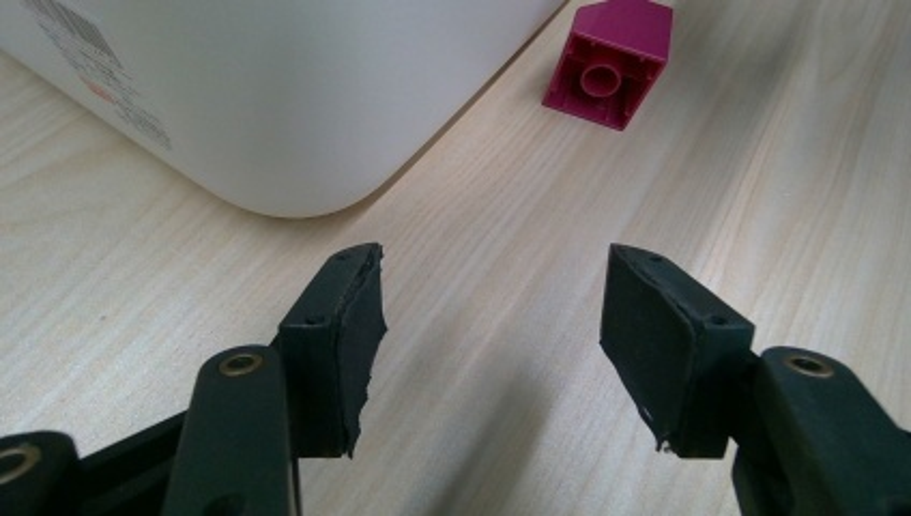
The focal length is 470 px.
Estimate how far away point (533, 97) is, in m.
0.174
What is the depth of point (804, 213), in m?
0.164
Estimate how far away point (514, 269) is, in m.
0.139
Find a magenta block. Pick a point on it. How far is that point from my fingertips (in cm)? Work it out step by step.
Where the fingertips would meet: at (494, 289), depth ≈ 11.4 cm
Magenta block: at (617, 41), depth ≈ 14.4 cm
Forward = object depth − fingertip depth = 14.4 − 11.4 = 3.0 cm
Right of the fingertips ≈ 4.1 cm
Down from the fingertips ≈ -7.5 cm
Distance = √(forward² + right² + down²) = √(3.0² + 4.1² + (-7.5)²) = 9.1 cm
